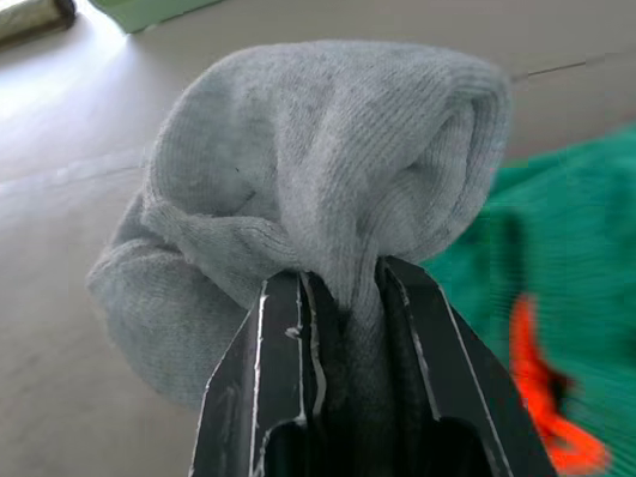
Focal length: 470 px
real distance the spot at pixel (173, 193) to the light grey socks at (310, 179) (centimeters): 4.1
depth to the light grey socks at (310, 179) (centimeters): 8.4
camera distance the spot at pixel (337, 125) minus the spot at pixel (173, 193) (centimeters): -2.5
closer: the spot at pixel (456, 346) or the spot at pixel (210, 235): spot at pixel (456, 346)
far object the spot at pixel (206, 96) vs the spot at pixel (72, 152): spot at pixel (72, 152)
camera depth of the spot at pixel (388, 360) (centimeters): 7.4
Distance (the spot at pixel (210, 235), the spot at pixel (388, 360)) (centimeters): 4.5
